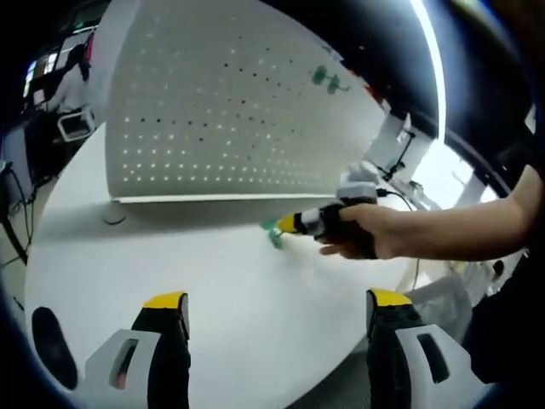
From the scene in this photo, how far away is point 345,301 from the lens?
28.3 centimetres

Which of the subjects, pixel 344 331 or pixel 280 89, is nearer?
pixel 344 331

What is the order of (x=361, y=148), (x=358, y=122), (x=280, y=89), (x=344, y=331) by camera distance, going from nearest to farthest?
(x=344, y=331) → (x=280, y=89) → (x=358, y=122) → (x=361, y=148)

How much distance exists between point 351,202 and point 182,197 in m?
0.305

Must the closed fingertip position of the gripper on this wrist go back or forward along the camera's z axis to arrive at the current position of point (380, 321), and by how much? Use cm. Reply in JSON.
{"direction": "back", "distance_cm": 5.8}

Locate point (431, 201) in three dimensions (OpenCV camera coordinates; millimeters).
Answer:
(4086, -191, 3441)

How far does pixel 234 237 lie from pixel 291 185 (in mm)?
233

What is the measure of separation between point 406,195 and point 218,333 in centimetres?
373.9

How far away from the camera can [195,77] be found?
190 mm

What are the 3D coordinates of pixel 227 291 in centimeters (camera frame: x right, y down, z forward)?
(-6.5, 11.4, 22.4)

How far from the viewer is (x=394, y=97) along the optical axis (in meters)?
3.211

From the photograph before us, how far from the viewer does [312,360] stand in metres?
0.177

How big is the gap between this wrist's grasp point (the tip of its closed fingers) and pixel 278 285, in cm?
15.8

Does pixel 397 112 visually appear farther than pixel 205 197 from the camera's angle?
Yes

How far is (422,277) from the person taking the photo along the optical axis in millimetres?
460

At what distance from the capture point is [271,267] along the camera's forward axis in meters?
0.291

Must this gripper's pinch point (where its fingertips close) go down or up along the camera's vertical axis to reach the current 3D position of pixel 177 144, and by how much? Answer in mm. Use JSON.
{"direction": "up", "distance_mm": 154}

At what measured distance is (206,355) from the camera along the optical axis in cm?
14.2

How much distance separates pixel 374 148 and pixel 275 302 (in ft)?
18.402

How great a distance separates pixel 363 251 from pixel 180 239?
288mm

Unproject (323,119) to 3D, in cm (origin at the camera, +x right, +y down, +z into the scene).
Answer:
(11.0, -20.6, 37.4)

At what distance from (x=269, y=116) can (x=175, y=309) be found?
12.77 inches

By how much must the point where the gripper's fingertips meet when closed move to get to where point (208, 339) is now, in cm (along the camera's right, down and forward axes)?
(-7.6, 10.2, 3.5)

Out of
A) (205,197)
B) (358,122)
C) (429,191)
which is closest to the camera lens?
(205,197)

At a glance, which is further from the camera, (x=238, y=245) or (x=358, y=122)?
(x=358, y=122)

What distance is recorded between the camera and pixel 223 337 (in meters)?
0.170

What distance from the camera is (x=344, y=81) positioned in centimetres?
31.8
